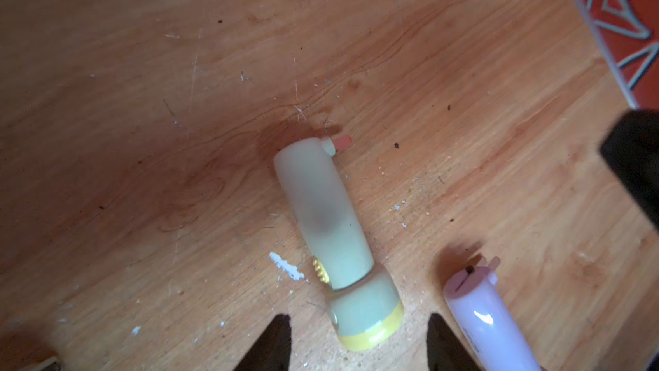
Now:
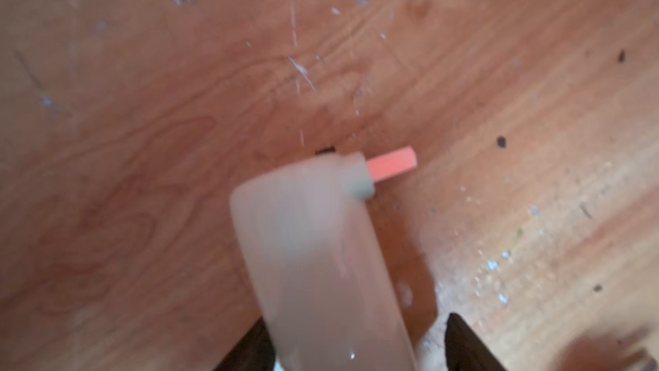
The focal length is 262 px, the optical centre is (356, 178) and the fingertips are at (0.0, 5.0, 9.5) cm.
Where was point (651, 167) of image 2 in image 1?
[469, 159]
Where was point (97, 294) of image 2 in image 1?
[190, 220]
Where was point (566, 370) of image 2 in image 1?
[441, 266]
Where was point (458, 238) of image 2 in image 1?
[378, 193]
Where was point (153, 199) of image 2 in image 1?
[224, 170]
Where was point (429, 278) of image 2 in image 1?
[365, 213]
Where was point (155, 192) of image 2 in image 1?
[225, 167]
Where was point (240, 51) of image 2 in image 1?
[271, 101]
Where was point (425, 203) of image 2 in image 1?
[361, 174]
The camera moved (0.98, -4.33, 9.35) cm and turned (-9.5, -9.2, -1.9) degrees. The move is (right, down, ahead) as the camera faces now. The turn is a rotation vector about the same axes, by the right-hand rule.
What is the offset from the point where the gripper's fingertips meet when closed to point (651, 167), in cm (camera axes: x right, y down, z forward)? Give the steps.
Same point in image 1: (469, 159)
Lens distortion: small
With the camera's turn undone = (469, 159) rotated by (9.5, 9.2, 1.9) degrees = (529, 115)
Shift in x = 529 − 651 = -122 px
Pixels from centre = 529 − 356 = 173 px
Depth = (focal length × move right − pixels from centre × move ahead) ÷ shift = (262 × 0.98 − 173 × 9.35) ÷ (-122) = (256.76 − 1617.55) ÷ (-122) = -1360.79 ÷ (-122) = 11.2 cm
Right of the camera = (x − centre x) × depth ÷ focal length = (651 − 356) × 11.2 ÷ 262 = 12.6 cm
Down from the camera = (y − centre y) × depth ÷ focal length = (167 − 178) × 11.2 ÷ 262 = -0.5 cm
From the fingertips = (right, down, depth) − fingertips = (12.6, -0.5, 11.2) − (0.0, 5.0, 9.5) = (12.6, -5.5, 1.7) cm
Would closing now pinch that exact spot? no
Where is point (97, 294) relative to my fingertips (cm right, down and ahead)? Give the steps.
Same point in image 1: (190, 220)
Lens distortion: small
With the camera's turn undone = (190, 220) rotated by (9.5, 9.2, 1.9) degrees = (245, 170)
Shift in x = 245 − 97 = 148 px
Pixels from centre = 245 − 356 = -111 px
Depth = (focal length × move right − pixels from centre × move ahead) ÷ shift = (262 × 0.98 − (-111) × 9.35) ÷ 148 = (256.76 − (-1037.85)) ÷ 148 = 1294.61 ÷ 148 = 8.7 cm
Right of the camera ≈ -8.6 cm
Down from the camera ≈ 3.7 cm
From the fingertips = (right, down, depth) − fingertips = (-8.6, 3.7, 8.7) − (0.0, 5.0, 9.5) = (-8.6, -1.3, -0.8) cm
Would closing now pinch that exact spot? no
